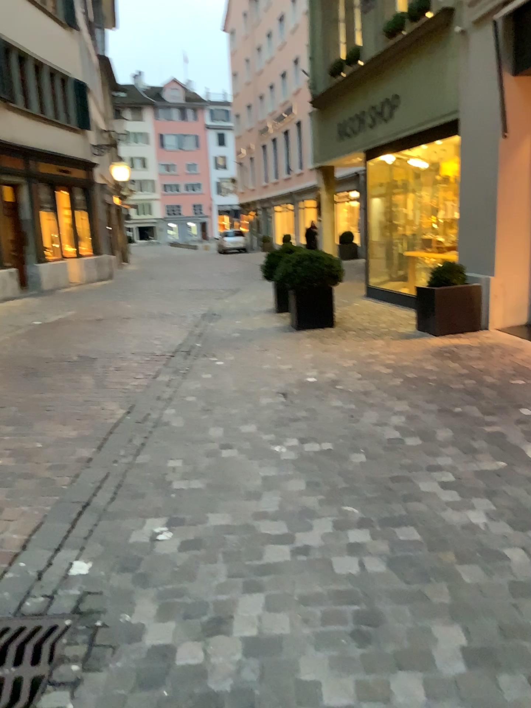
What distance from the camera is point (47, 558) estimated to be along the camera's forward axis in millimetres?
2398

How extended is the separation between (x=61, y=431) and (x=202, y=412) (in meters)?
0.96

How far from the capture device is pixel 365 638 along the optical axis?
5.92 feet

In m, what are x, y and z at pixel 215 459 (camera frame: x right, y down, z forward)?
(-0.27, 0.64, 3.31)

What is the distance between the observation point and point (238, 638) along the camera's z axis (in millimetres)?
1845

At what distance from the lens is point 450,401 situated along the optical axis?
405 centimetres

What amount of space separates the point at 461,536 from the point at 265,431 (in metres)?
1.59

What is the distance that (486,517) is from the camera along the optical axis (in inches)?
97.9

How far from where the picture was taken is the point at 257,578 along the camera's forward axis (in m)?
2.16

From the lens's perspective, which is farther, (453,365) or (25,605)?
(453,365)

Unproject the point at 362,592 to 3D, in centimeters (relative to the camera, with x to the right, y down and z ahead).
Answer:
(34, 85, 204)

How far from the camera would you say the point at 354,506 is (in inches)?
104

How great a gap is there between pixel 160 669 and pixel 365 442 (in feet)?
6.34

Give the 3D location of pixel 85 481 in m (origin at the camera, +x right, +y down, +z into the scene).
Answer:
(-0.95, 0.72, 3.12)

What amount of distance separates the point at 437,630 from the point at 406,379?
297 centimetres

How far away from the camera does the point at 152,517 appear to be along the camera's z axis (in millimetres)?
2678

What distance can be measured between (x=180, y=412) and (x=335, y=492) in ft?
5.63

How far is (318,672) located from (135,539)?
1079mm

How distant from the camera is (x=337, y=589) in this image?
206 cm
